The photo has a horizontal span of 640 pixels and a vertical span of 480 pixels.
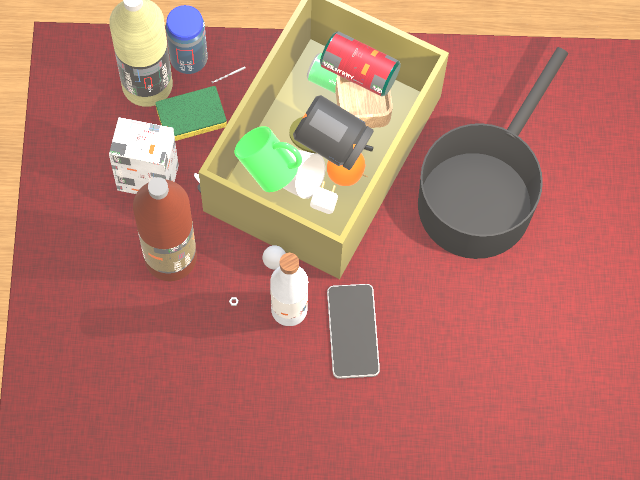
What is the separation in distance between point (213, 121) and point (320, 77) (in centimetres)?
19.8

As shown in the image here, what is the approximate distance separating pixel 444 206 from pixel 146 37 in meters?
0.58

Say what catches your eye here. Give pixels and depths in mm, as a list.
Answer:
- jar [333,132]: 2902 mm
- can [360,63]: 2964 mm

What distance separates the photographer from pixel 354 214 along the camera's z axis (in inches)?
112.50

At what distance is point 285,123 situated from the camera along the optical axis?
3093 millimetres

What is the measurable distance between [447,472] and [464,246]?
373mm

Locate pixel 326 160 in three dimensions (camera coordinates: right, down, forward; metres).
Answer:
(0.011, -0.136, 3.070)

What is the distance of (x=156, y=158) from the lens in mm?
2898

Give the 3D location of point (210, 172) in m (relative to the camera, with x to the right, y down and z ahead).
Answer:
(-0.175, -0.108, 2.879)

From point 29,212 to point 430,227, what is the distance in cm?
67.5

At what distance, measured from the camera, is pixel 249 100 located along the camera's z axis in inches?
115.48

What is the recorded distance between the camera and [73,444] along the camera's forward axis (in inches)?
113.90

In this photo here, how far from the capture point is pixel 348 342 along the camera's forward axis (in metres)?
2.95

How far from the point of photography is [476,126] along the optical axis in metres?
2.98

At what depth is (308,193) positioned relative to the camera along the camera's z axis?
300.1 cm
